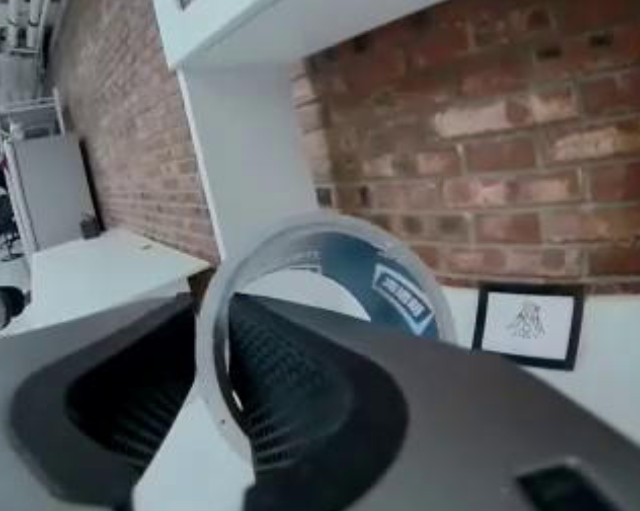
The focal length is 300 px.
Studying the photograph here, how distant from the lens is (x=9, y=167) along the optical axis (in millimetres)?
1320

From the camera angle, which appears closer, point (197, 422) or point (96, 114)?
point (197, 422)

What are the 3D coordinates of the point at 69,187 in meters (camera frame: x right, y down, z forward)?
(-1.802, -0.386, 1.706)

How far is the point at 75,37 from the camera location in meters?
1.26

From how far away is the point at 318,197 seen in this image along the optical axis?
71.8cm

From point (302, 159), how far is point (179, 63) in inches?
12.11

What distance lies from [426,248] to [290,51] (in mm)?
444

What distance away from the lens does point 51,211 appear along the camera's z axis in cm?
162.8

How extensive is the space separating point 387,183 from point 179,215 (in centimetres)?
90.6

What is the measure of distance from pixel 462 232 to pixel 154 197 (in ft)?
4.08

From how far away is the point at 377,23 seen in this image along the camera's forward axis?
1.283ft

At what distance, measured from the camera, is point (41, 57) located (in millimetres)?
1719

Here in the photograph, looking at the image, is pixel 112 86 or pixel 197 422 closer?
pixel 197 422

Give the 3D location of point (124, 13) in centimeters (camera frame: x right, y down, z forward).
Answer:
(-80.7, -103.3, 84.7)

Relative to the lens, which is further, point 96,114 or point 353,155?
point 96,114

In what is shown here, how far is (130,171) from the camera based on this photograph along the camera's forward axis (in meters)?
1.35

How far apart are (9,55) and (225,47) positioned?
10.820 feet

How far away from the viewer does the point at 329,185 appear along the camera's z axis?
0.69 m

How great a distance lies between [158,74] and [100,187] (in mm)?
1414

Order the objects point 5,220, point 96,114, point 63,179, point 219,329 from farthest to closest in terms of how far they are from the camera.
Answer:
1. point 5,220
2. point 63,179
3. point 96,114
4. point 219,329

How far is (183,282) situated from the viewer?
101.7 cm

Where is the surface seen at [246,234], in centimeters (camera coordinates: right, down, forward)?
(-11.8, -3.2, 49.4)

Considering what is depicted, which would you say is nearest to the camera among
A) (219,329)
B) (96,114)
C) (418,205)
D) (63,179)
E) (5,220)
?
(219,329)
